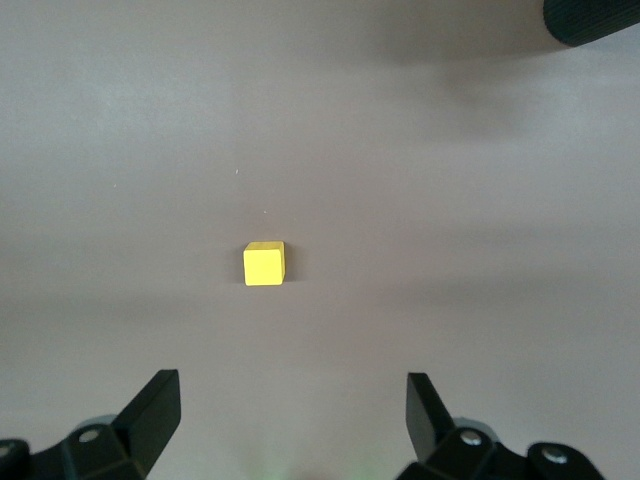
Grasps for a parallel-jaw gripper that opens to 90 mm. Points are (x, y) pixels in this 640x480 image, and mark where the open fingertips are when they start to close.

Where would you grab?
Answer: [[241, 261], [291, 260]]

